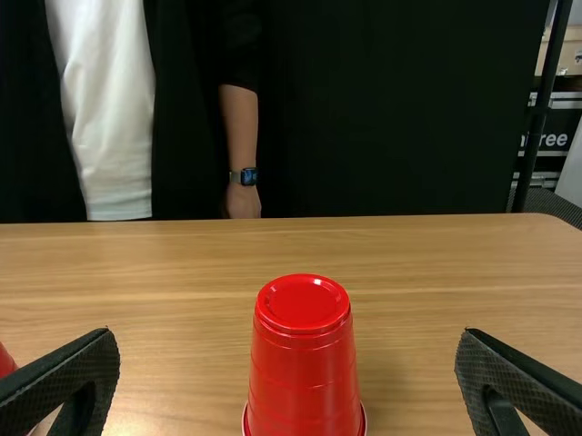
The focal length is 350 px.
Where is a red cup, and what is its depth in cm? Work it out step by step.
Location: (304, 390)
Opposite edges: (251, 355), (355, 355)
Size in pixels = 355 - 251 = 104 px
True size ~ 6.8 cm
Depth = focal length * true size / size in pixels = 350 * 6.8 / 104 = 22.9 cm
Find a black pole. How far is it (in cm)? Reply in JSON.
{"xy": [528, 163], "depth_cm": 97.9}
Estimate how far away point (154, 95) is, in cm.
62.6
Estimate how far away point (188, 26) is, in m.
0.59
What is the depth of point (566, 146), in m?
2.06
